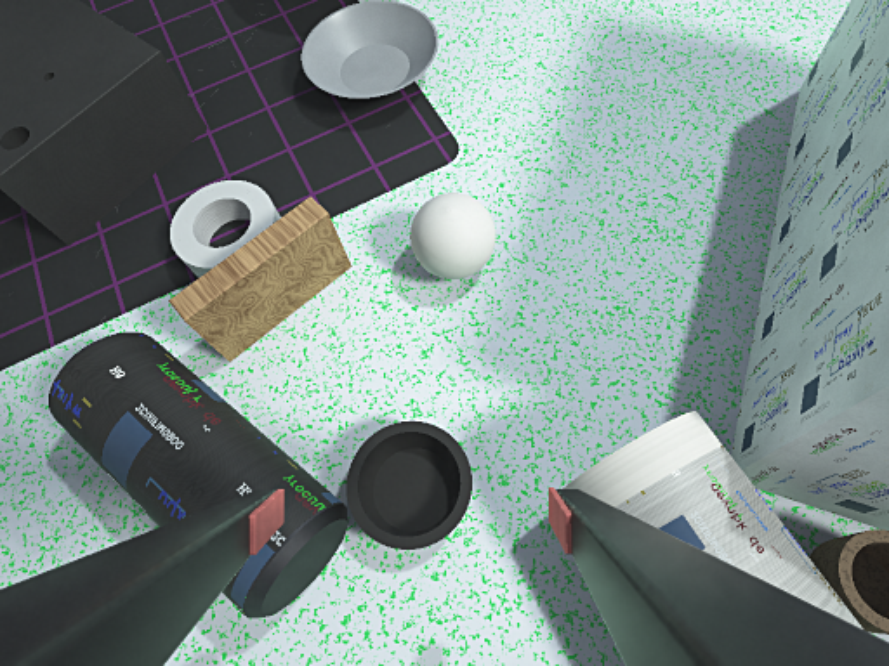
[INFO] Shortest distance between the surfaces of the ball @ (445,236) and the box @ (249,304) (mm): 35
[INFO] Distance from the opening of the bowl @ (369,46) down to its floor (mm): 16
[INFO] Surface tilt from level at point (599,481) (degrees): 38
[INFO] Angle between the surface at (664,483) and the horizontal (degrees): 6
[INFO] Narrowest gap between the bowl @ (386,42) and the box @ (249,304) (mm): 91
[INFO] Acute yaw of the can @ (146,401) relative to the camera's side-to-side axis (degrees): 38
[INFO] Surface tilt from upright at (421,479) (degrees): 90
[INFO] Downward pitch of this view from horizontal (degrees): 64
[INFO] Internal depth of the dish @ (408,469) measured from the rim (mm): 14
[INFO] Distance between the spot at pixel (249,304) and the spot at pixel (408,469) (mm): 108
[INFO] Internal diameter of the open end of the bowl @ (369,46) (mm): 81
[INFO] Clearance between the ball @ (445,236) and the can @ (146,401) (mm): 109
